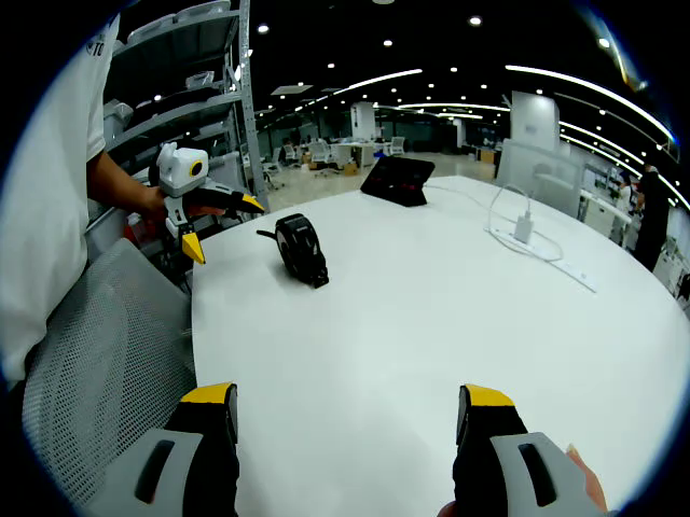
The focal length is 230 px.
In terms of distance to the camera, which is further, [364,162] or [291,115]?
[291,115]

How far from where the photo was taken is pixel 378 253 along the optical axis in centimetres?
37.7

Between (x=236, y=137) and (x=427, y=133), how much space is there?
5.483 metres

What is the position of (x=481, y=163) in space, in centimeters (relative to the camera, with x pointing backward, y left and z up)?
(-427.3, -314.4, 263.5)

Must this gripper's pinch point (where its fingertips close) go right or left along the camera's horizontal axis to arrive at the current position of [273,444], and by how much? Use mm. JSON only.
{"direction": "left", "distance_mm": 67}

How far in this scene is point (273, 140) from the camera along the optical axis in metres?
4.878

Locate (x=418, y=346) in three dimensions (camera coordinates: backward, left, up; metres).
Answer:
(-0.222, -0.073, -0.075)

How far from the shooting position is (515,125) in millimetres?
3185

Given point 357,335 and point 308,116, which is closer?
point 357,335

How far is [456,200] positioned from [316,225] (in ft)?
1.386

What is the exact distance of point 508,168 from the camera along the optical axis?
2.889ft

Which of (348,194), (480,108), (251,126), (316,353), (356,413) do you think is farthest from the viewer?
(480,108)

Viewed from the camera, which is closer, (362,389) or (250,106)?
(362,389)

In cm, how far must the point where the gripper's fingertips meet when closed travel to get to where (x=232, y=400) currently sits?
7.1

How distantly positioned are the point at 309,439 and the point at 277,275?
0.830 ft

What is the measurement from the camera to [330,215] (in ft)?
1.752

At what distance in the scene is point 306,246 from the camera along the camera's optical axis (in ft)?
0.989

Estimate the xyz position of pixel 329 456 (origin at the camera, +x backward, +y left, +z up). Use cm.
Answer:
(-13.7, 1.5, -14.3)

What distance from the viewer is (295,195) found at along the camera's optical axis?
3.143 meters

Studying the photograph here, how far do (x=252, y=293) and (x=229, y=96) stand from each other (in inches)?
36.53

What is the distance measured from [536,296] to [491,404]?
28.5 cm

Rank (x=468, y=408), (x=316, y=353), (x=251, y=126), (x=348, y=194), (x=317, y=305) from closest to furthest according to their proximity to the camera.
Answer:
(x=468, y=408) → (x=316, y=353) → (x=317, y=305) → (x=348, y=194) → (x=251, y=126)

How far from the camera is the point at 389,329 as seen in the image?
0.244 metres

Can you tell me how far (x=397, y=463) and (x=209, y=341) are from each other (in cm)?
24.7

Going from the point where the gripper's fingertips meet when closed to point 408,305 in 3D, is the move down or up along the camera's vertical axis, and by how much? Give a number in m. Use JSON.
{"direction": "up", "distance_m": 0.023}

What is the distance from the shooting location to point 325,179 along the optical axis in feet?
12.522

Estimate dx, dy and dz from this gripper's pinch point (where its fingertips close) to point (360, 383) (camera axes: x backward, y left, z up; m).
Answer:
(-0.067, -0.007, -0.039)
